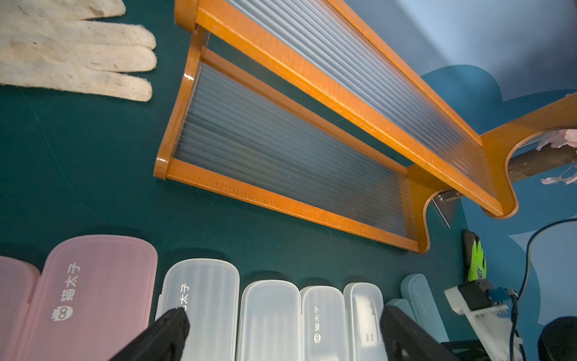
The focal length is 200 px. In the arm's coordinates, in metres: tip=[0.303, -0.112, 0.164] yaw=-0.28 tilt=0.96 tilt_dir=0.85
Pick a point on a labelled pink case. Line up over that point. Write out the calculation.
Labelled pink case: pixel (89, 313)
Where the gripper would land: (215, 294)
Error right in the image ≈ -0.094 m
Error up in the image ≈ -0.009 m
Image right, in the arm's axes = (cos(yaw), sin(yaw)) = (cos(-0.28), sin(-0.28)) = (0.961, -0.276)
Image up, in the arm's axes = (-sin(yaw), cos(yaw)) = (0.276, 0.961)
Move = error right × image right + error up × image up = -0.094 × (0.961, -0.276) + (-0.009) × (0.276, 0.961) = (-0.093, 0.017) m
Target = tip + move = (0.303, -0.112) + (-0.093, 0.017) = (0.210, -0.095) m
Length of the move = √((-0.093)² + 0.017²) = 0.095 m
Lined up already (within 0.02 m)? 0.095 ≥ 0.02, so no
